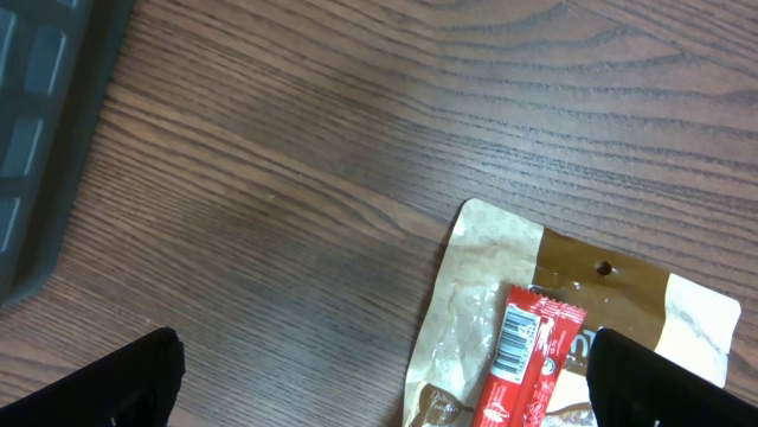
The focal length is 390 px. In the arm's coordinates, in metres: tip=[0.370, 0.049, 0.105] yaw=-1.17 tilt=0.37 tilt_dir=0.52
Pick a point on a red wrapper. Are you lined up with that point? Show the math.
Red wrapper: at (540, 320)
Going straight down, the gripper lands at: (388, 258)
Error right in the picture ≈ 0.069 m
Error up in the picture ≈ -0.021 m
Picture right, in the arm's axes = (cos(yaw), sin(yaw)) = (cos(-1.17), sin(-1.17)) = (0.390, -0.921)
Picture up, in the arm's axes = (-sin(yaw), cos(yaw)) = (0.921, 0.390)
Move = error right * picture right + error up * picture up = 0.069 * (0.390, -0.921) + (-0.021) * (0.921, 0.390) = (0.008, -0.072) m
New position = tip + move = (0.370, 0.049) + (0.008, -0.072) = (0.378, -0.023) m
Length of the move = sqrt(0.008^2 + (-0.072)^2) = 0.072 m
Lined up (within 0.02 m)? 0.072 >= 0.02, so no
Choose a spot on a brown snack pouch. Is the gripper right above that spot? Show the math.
Brown snack pouch: at (506, 253)
Going straight down, the gripper lands at: (388, 258)
Error right in the picture ≈ 0.060 m
Error up in the picture ≈ 0.005 m
Picture right, in the arm's axes = (cos(yaw), sin(yaw)) = (cos(-1.17), sin(-1.17)) = (0.390, -0.921)
Picture up, in the arm's axes = (-sin(yaw), cos(yaw)) = (0.921, 0.390)
Move = error right * picture right + error up * picture up = 0.060 * (0.390, -0.921) + 0.005 * (0.921, 0.390) = (0.028, -0.053) m
New position = tip + move = (0.370, 0.049) + (0.028, -0.053) = (0.398, -0.004) m
Length of the move = sqrt(0.028^2 + (-0.053)^2) = 0.060 m
Lined up (within 0.02 m)? 0.060 >= 0.02, so no
